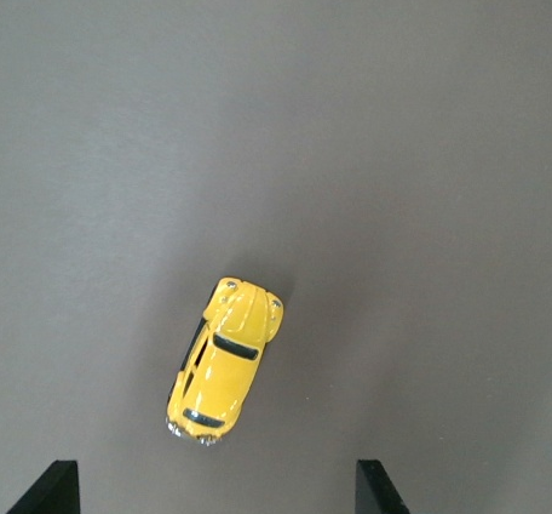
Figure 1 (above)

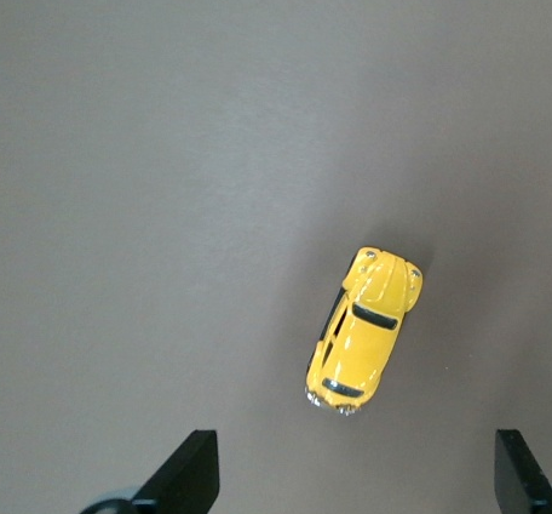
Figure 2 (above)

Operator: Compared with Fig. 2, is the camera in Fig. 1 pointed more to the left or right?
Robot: Right
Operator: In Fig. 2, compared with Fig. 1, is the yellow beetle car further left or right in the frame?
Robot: Right
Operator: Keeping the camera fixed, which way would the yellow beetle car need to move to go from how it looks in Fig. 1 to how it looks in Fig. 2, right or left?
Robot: Right
